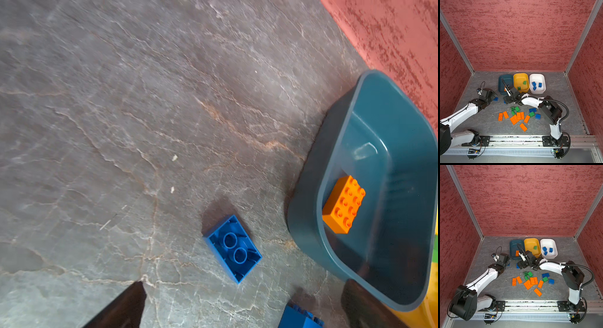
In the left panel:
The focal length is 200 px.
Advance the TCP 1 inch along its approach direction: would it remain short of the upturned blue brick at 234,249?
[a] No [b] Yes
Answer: b
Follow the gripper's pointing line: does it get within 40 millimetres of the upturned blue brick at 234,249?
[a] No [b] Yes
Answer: a
